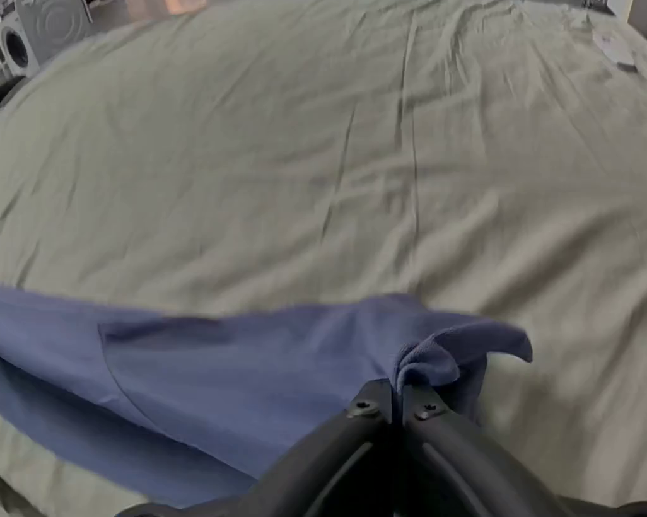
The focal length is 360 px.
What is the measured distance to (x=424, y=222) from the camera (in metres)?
0.305

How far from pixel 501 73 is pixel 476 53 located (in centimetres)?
7.9

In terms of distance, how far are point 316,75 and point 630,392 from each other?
0.543m

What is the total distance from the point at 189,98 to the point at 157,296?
1.170ft

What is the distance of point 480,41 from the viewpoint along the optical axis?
51.9 cm

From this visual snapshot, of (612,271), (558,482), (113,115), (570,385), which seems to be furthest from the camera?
(113,115)

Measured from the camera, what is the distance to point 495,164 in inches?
13.12

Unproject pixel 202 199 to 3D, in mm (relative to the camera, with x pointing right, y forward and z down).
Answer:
(-130, 367, -60)

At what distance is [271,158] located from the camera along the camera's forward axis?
388 millimetres

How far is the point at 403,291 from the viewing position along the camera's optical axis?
0.270 m

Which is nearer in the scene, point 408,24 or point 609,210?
point 609,210

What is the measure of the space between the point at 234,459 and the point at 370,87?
45.2cm

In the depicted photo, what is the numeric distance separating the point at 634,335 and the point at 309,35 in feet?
2.277

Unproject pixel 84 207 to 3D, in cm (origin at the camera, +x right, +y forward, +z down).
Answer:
(-30.9, 39.7, -5.7)

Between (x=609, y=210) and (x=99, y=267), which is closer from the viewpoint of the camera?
(x=609, y=210)

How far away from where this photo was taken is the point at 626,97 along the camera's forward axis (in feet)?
1.238

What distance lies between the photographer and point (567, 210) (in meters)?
0.284

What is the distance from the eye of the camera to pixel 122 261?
33.5 centimetres

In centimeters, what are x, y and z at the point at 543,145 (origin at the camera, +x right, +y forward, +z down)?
(24.7, 34.0, -12.9)

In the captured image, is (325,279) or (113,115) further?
(113,115)

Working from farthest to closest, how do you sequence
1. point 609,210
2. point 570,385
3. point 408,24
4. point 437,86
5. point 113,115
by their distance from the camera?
point 408,24
point 113,115
point 437,86
point 609,210
point 570,385

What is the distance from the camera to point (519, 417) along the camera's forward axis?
199 millimetres

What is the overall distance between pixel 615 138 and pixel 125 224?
600mm
